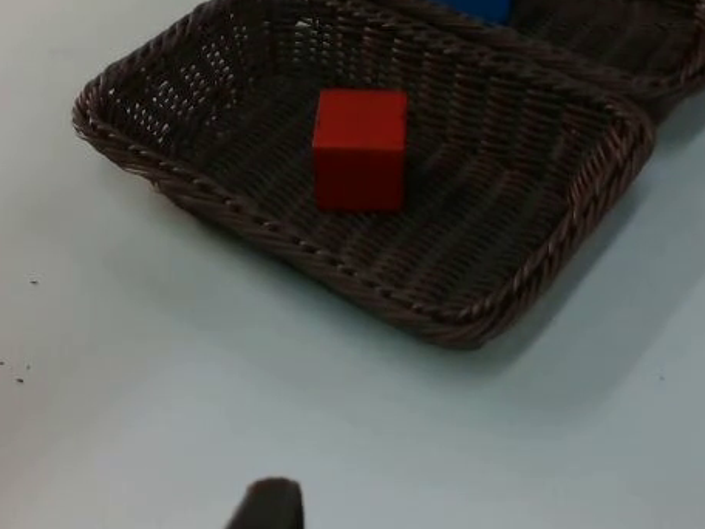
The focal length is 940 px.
Q1. What distance separates the spot at (424,347) from the camera? Measure in meters.
A1. 0.490

Q2. From where this photo was taken, how far away is the spot at (323,331)? Measure in meters.
A2. 0.500

Q3. Measure the straight-line distance from the spot at (288,170) to the spot at (323,331). Measure in meters.
A3. 0.117

Q4. How far does the spot at (306,316) lie from the point of view of this shot? Measure in meters.
A4. 0.508

Q5. I want the one farther from the camera, the spot at (413,75) or the spot at (633,116).
A5. spot at (413,75)

Q6. Looking at this photo, what's the depth of the spot at (288,170)? Measure in meters.
A6. 0.568

